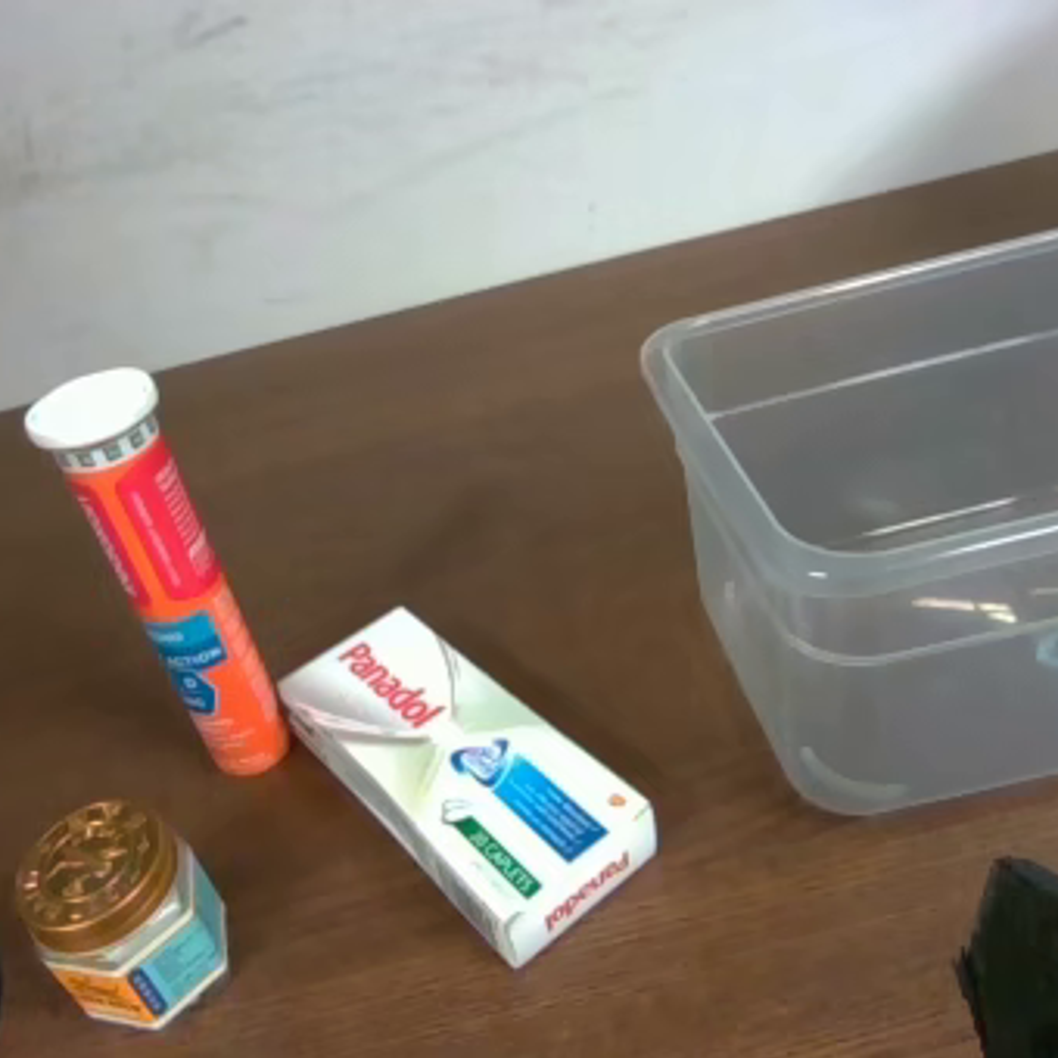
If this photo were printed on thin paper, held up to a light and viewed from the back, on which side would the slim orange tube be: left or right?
right

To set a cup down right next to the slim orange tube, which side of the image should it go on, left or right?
left

